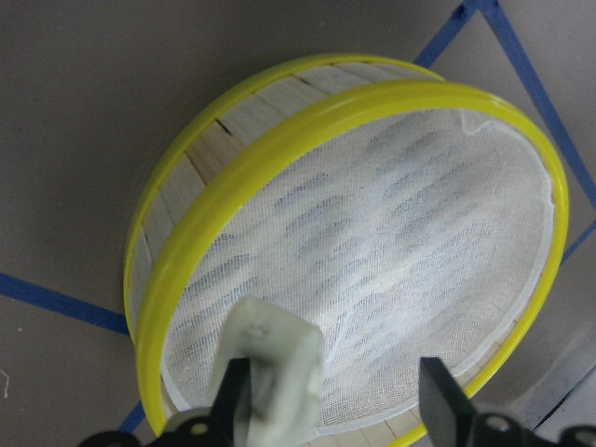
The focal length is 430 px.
**Question:** Of pixel 525,149 and pixel 252,334, is the latter farther from the camera? (Y/N)
**Answer:** N

**Question:** Who is nearer to the camera, pixel 213,270 or pixel 256,392?
**Answer:** Pixel 256,392

**Question:** Camera distance of pixel 185,294?
**Answer:** Around 0.172 m

**Question:** Where along the depth axis is pixel 305,383, counting from the camera?
**Answer:** Around 0.156 m

